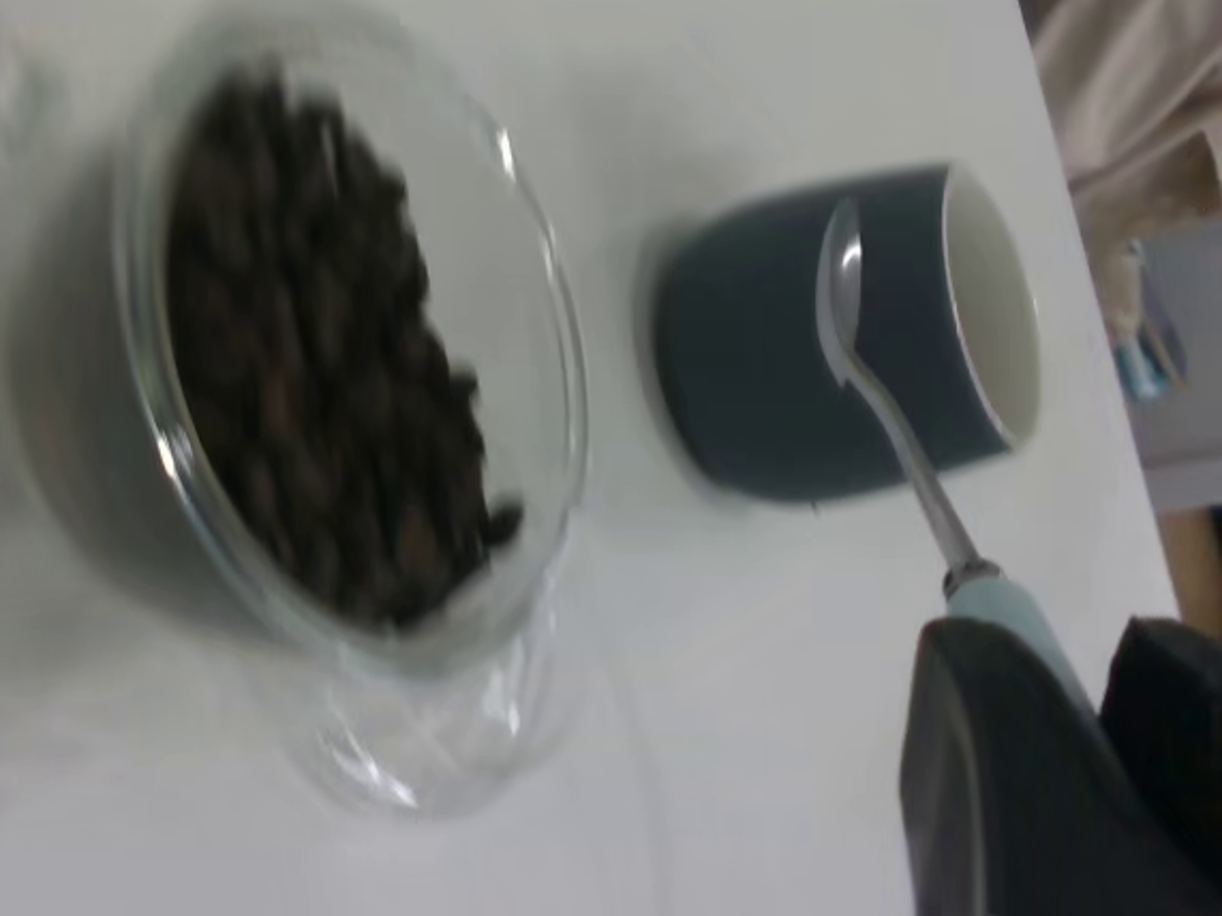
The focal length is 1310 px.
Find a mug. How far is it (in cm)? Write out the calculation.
Location: (773, 429)
Edge pixels: (663, 385), (1027, 290)
Apparent size = sqrt((1027 - 663)^2 + (385 - 290)^2) = 376 px
True size: about 10.8 cm
Distance = focal length * true size / apparent size = 1310 * 10.8 / 376 = 37.6 cm
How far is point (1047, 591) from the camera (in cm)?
66.5
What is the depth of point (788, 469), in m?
0.375
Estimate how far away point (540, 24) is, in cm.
36.9
